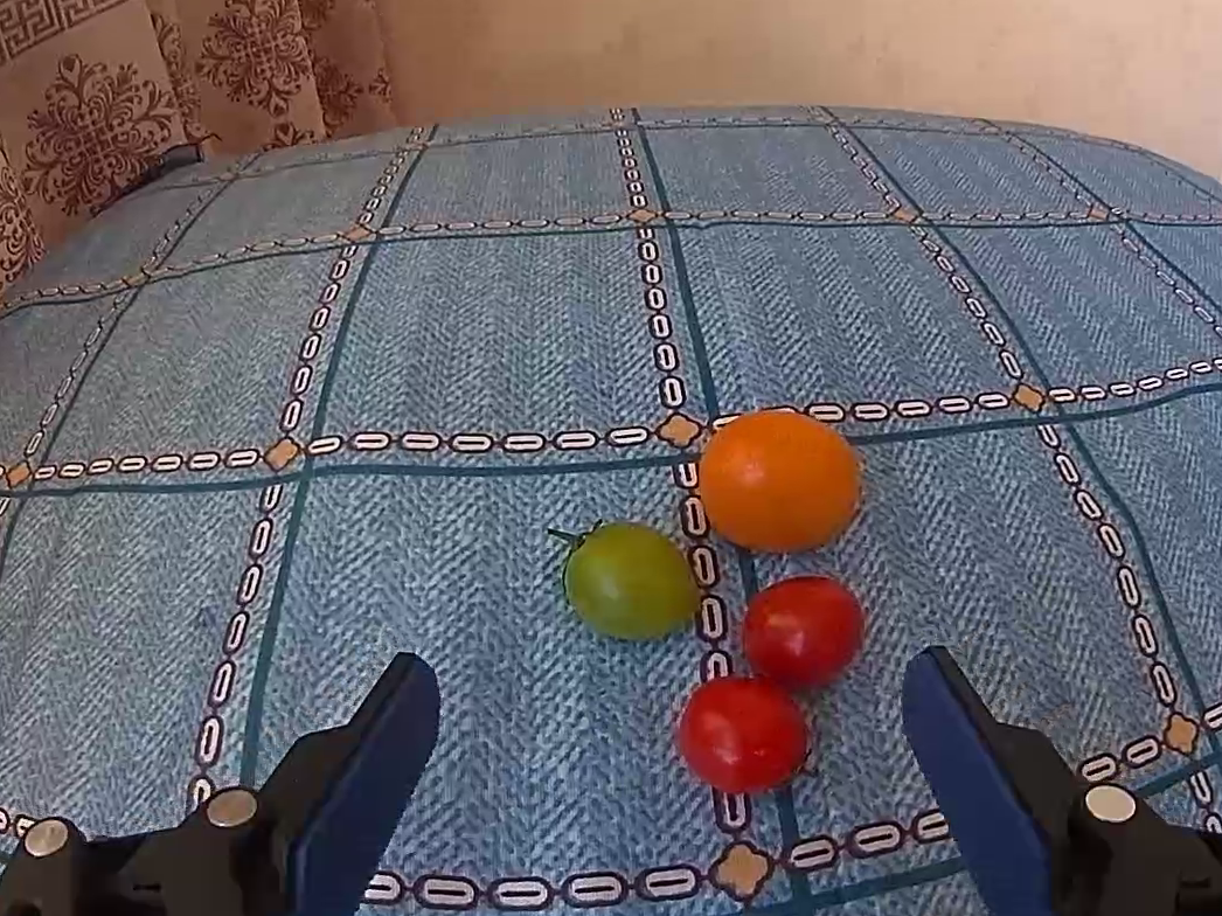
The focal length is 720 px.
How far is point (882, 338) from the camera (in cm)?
25.0
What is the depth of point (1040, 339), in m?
0.254
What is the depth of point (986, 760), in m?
0.082
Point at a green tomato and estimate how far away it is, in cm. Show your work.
Position in the image: (630, 580)
Edge pixels: (599, 525), (655, 637)
Span in pixels = √((655 - 599)² + (637 - 525)²) = 125 px
Actual span ≈ 2.9 cm
Distance = focal length × actual span / span in pixels = 720 × 2.9 / 125 = 16.7 cm
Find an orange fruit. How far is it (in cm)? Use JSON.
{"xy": [778, 479], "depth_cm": 17.5}
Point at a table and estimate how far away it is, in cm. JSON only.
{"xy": [491, 305], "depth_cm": 25.6}
